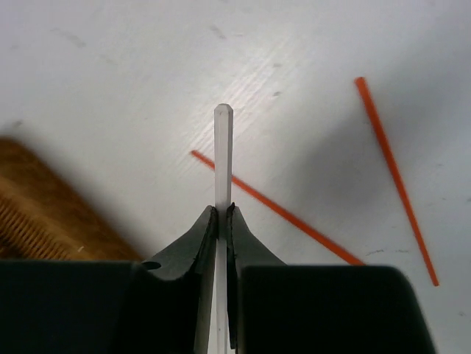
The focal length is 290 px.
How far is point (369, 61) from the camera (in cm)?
21.4
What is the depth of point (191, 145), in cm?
26.2
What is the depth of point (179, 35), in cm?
23.9
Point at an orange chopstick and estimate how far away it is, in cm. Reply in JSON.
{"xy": [360, 82], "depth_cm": 21.7}
